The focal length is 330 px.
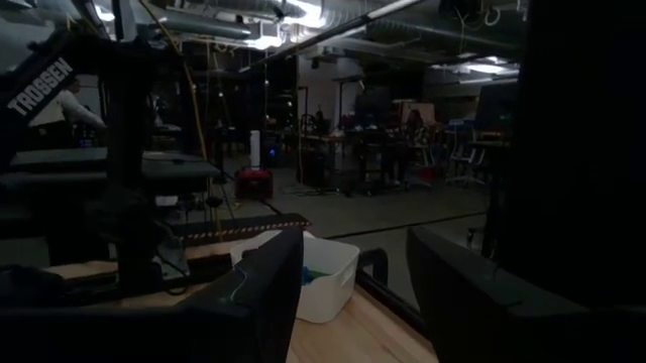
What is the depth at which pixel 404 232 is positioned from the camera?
338.1 centimetres

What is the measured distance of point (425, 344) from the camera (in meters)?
0.455

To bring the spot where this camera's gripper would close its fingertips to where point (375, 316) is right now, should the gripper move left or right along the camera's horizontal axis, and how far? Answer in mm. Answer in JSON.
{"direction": "right", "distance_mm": 69}

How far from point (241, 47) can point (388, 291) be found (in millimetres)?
5538

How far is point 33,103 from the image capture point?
391mm

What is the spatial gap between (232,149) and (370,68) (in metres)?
2.742

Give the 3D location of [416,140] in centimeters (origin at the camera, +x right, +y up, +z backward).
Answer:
(144.5, 67.4, -524.6)

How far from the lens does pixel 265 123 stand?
522.3 centimetres

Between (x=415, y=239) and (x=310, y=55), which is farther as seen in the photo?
(x=310, y=55)

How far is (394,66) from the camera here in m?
5.641

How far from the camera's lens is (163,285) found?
0.564m

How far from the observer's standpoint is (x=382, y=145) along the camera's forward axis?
4.848 meters

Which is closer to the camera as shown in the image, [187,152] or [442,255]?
[442,255]

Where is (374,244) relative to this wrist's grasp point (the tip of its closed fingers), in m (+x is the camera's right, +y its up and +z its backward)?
(0.446, -0.557, -2.949)

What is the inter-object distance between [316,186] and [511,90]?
9.728 feet

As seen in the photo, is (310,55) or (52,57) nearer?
(52,57)

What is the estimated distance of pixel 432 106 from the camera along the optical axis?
17.849ft

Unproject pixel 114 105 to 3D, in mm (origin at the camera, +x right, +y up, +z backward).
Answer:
(-326, 119, -501)

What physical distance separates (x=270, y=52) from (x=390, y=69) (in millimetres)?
2050

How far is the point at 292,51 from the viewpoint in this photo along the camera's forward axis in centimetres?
522.4

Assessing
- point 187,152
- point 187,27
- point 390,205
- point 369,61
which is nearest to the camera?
point 187,152

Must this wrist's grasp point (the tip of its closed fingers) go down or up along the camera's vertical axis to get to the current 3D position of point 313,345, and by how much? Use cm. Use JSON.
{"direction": "down", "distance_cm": 20.3}

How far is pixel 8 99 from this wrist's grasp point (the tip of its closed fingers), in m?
0.468

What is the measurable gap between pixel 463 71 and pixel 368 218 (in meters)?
3.519

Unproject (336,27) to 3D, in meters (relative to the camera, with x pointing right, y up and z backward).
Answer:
(0.142, 2.067, -4.354)

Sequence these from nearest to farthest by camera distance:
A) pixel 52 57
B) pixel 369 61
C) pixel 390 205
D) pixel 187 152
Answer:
pixel 52 57 → pixel 187 152 → pixel 390 205 → pixel 369 61

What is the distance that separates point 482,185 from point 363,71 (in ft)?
8.965
